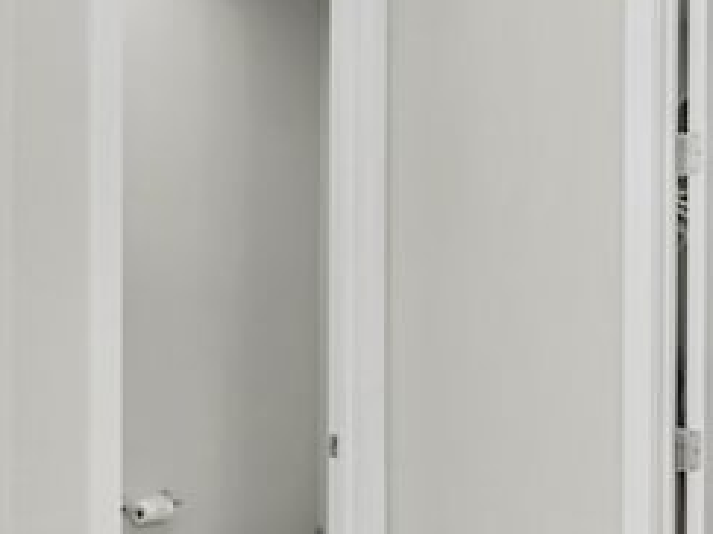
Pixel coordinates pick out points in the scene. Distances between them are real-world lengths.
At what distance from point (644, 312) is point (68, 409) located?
1049 mm

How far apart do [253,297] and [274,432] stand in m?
0.51

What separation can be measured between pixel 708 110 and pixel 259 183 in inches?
68.8

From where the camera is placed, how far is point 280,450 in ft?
10.3

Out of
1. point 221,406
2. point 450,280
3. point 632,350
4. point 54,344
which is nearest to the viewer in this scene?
point 54,344

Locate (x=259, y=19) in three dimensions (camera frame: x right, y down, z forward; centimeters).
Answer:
(-36, -88, 323)

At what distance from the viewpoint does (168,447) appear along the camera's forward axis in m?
2.73

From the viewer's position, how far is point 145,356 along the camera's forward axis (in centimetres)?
269

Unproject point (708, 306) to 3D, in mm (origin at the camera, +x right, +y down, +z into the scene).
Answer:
(677, 85, 1699)

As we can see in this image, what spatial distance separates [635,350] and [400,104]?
0.81 meters

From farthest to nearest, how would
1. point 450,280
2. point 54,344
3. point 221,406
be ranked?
point 221,406 → point 450,280 → point 54,344

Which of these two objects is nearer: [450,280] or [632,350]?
[632,350]

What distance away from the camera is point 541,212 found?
183 centimetres

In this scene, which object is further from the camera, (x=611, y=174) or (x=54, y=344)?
(x=611, y=174)

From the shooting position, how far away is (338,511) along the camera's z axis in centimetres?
198

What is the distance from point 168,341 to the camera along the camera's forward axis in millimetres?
2766

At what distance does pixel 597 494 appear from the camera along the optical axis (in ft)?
5.53

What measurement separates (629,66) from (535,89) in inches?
8.3

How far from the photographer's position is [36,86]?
4.35 ft

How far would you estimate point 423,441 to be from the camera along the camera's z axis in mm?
1961

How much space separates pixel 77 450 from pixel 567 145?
113 centimetres

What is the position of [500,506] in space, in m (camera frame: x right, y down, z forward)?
(0.31, 0.52, 1.82)

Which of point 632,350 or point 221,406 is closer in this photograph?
point 632,350
